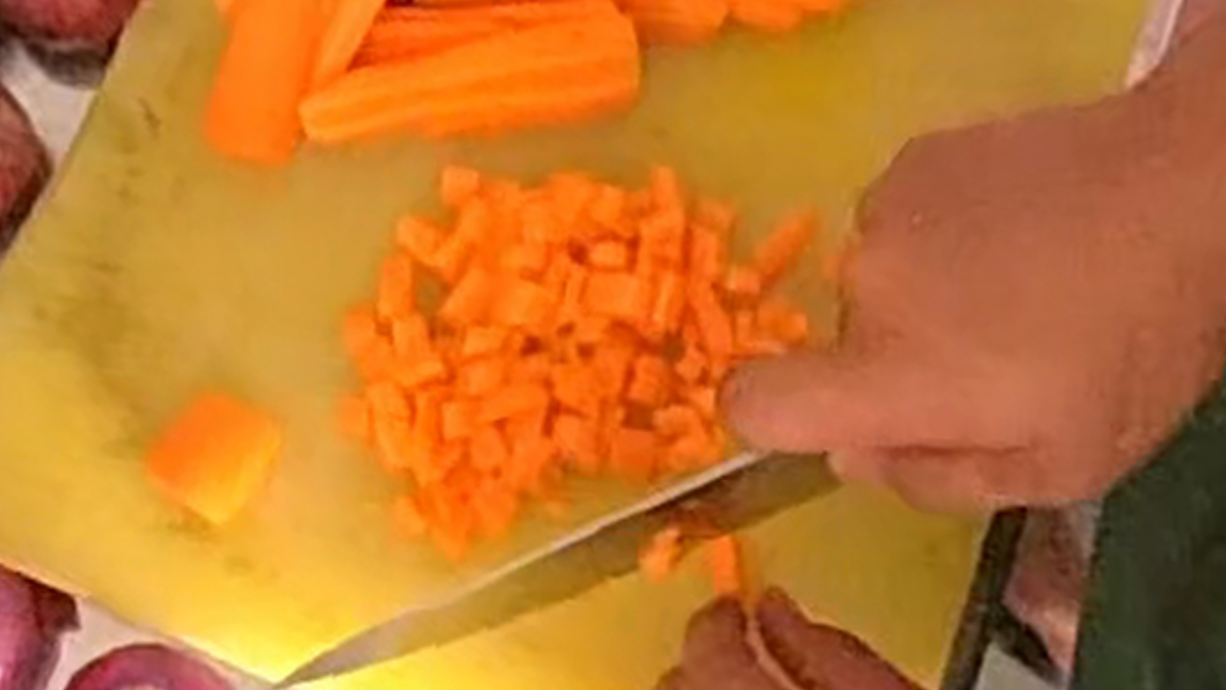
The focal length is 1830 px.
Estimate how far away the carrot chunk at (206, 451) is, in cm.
53.2
